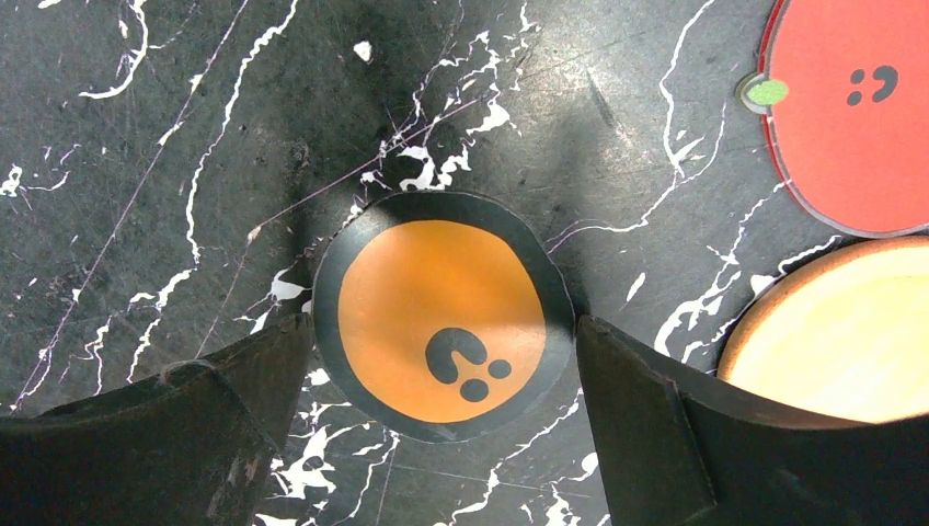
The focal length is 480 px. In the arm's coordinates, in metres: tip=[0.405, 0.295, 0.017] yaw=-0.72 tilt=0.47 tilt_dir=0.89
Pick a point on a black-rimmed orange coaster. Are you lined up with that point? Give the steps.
Black-rimmed orange coaster: pixel (443, 311)
Going straight down, the gripper lands at: (440, 321)
Error right in the image ≈ 0.001 m
Error up in the image ≈ 0.003 m
Image right, in the arm's axes = (cos(yaw), sin(yaw)) = (cos(-0.72), sin(-0.72)) = (0.752, -0.659)
Image up, in the arm's axes = (-sin(yaw), cos(yaw)) = (0.659, 0.752)
Move = error right × image right + error up × image up = 0.001 × (0.752, -0.659) + 0.003 × (0.659, 0.752) = (0.003, 0.002) m
Goal = tip + move = (0.405, 0.295) + (0.003, 0.002) = (0.408, 0.297) m
Distance to move = √(0.003² + 0.002²) = 0.004 m
Lined up (within 0.02 m)? 0.004 < 0.02, so yes
